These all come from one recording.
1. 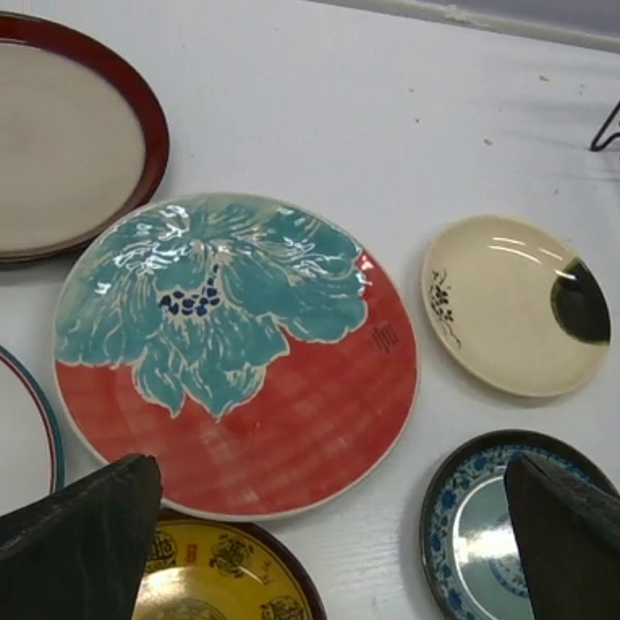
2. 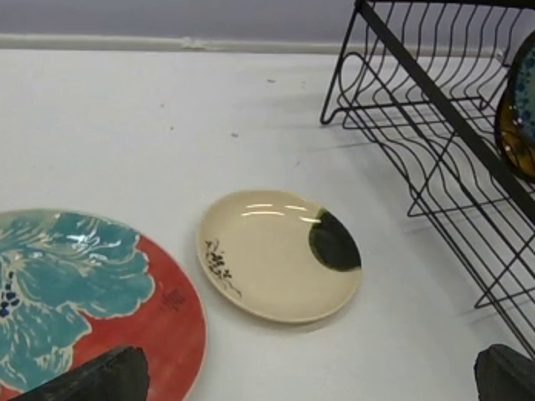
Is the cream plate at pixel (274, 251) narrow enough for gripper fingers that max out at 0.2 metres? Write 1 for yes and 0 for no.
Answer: 1
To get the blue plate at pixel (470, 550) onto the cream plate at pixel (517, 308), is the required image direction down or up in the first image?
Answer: up
